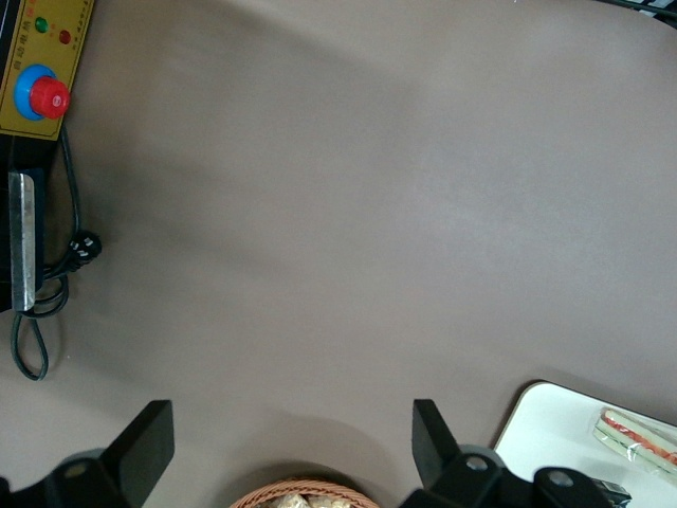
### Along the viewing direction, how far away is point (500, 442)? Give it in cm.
55.4 cm

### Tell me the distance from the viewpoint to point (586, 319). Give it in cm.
52.4 cm

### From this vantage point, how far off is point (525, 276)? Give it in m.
0.517 m

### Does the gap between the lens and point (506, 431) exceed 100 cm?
no

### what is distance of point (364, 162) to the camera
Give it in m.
0.498 m

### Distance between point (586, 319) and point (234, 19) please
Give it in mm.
568 mm

